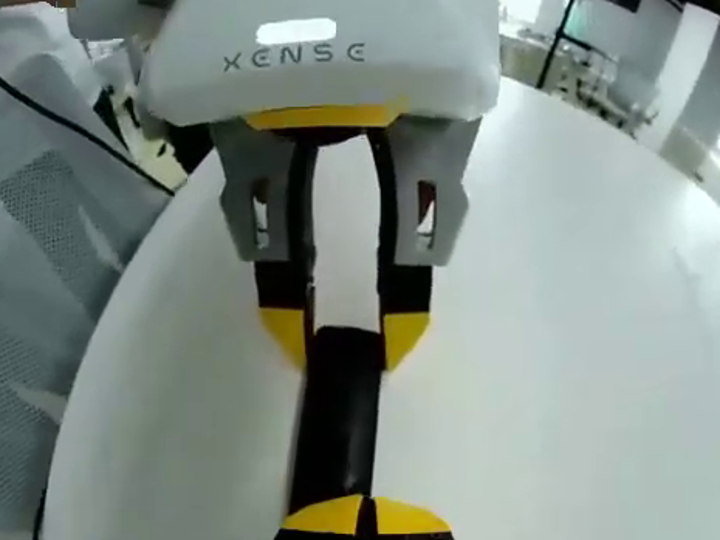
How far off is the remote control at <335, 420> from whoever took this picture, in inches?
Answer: 5.5 inches
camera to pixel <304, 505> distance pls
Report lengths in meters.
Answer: 0.119 meters
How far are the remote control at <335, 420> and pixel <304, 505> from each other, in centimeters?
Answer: 4.4 centimeters
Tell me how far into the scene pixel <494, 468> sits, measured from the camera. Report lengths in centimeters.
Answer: 14.2 centimeters
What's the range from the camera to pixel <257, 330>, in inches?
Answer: 7.3 inches
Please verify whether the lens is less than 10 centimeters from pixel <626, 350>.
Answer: no
